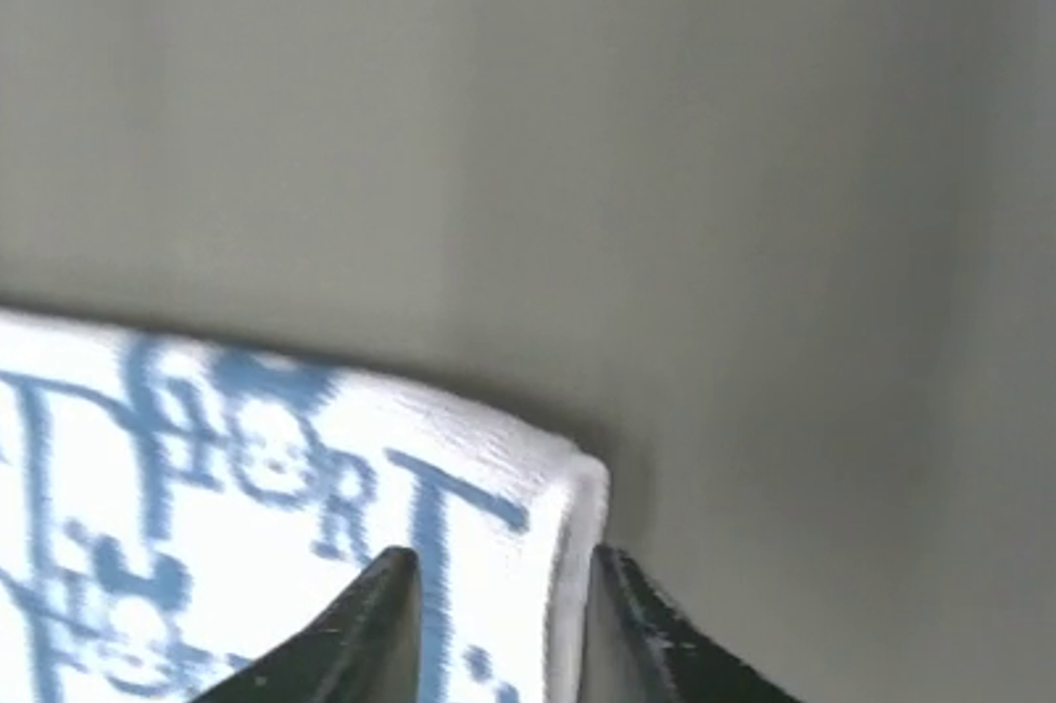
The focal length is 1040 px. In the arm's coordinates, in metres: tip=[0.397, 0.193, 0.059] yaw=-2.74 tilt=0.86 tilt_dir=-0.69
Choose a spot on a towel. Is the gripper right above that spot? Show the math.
Towel: pixel (46, 525)
Where the gripper would land: (608, 518)
Offset right in the picture ≈ -0.146 m
Offset up in the picture ≈ -0.017 m
Picture right, in the arm's axes = (cos(yaw), sin(yaw)) = (cos(-2.74), sin(-2.74)) = (-0.920, -0.391)
Picture up, in the arm's axes = (-sin(yaw), cos(yaw)) = (0.391, -0.920)
Move = offset right · picture right + offset up · picture up = -0.146 · (-0.920, -0.391) + (-0.017) · (0.391, -0.920) = (0.128, 0.073) m
New position = tip + move = (0.397, 0.193) + (0.128, 0.073) = (0.525, 0.266) m
Distance to move = √(0.128² + 0.073²) = 0.147 m
Lined up (within 0.02 m)? 0.147 ≥ 0.02, so no
